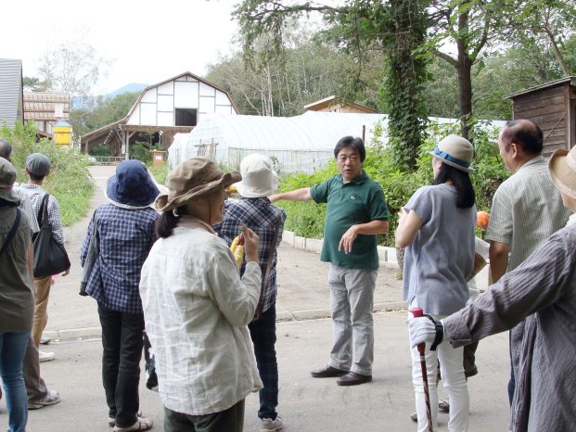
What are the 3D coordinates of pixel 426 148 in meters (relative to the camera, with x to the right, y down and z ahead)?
(2.59, -1.26, 13.20)

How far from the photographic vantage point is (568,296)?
2576 millimetres

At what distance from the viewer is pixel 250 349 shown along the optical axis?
302 cm

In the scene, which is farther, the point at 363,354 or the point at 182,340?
the point at 363,354

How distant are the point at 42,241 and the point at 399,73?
39.3 ft

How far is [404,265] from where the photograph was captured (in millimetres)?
4439

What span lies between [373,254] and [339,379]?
1.10m

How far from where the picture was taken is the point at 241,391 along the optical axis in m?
2.79

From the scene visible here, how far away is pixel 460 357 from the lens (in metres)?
4.19

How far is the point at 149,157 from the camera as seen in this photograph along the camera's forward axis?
48034 mm

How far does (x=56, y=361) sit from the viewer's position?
21.1 ft

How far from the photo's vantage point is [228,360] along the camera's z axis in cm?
278

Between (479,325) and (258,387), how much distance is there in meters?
0.97

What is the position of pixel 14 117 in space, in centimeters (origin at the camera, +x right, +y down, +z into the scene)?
(-1121, -405, 2795)

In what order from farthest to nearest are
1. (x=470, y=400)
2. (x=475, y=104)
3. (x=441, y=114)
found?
(x=441, y=114) > (x=475, y=104) > (x=470, y=400)

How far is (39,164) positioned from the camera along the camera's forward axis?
5525 mm

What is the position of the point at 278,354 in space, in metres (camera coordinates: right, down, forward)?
(-0.09, 1.34, 6.67)

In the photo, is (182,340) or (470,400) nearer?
(182,340)

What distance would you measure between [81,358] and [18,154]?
12.3 metres

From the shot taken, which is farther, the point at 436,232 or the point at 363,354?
the point at 363,354

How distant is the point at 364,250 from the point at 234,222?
1.38m

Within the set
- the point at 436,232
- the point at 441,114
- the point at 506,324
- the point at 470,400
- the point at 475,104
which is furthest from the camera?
the point at 441,114

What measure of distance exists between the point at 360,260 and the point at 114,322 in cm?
198
